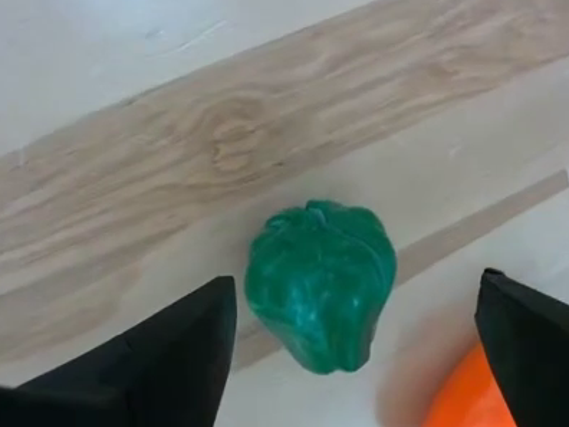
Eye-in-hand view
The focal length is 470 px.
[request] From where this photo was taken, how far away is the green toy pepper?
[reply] 13.5 cm.
